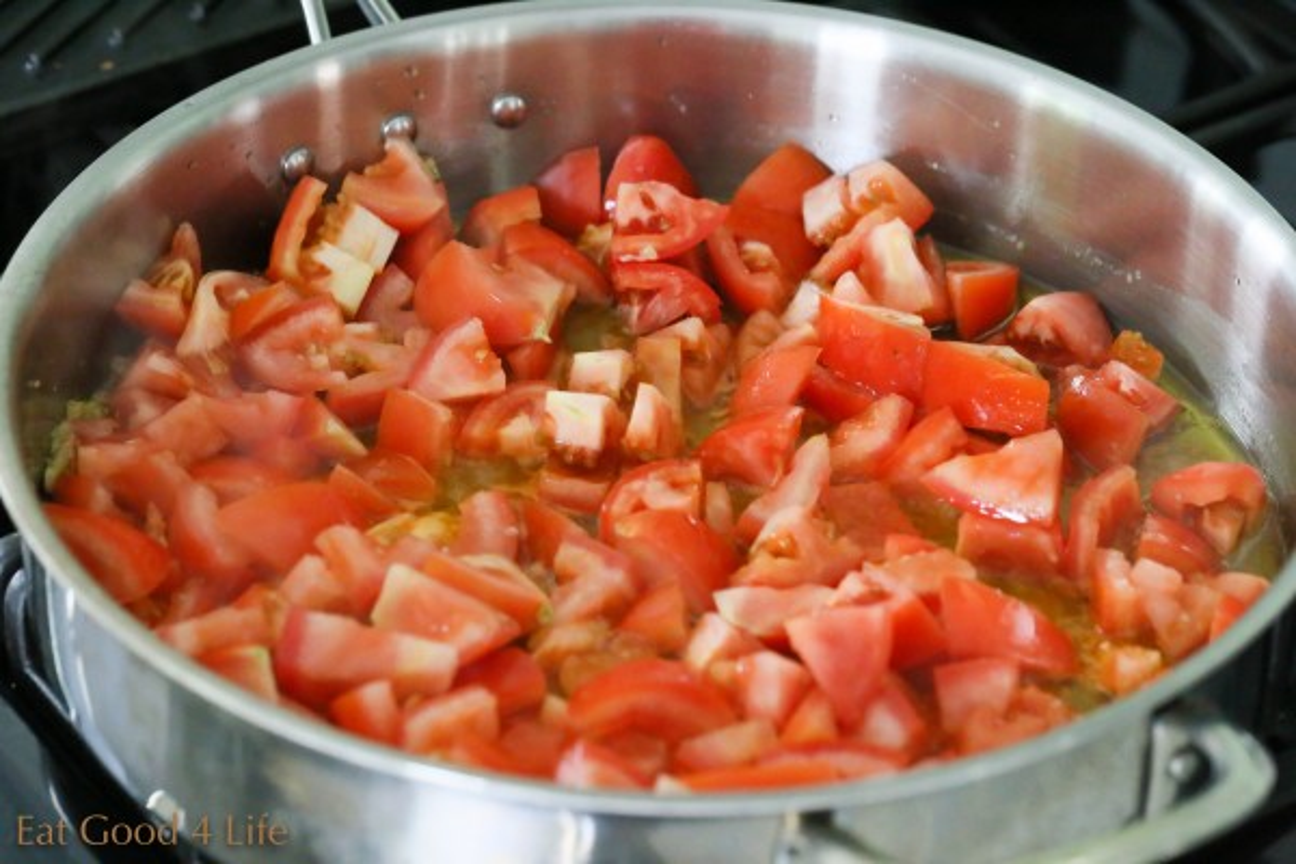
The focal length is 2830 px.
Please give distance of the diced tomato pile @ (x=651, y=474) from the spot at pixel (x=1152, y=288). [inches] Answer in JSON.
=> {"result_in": 6.0}
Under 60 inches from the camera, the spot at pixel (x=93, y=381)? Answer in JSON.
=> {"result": true}
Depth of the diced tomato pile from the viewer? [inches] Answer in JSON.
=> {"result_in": 25.4}
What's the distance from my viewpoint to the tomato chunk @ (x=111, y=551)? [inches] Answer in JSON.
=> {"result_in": 23.4}
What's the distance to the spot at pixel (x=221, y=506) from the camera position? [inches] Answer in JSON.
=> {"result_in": 24.8}
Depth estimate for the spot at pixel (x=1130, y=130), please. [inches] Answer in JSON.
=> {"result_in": 27.6}
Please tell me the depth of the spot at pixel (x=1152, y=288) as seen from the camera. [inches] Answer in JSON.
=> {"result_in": 28.2}
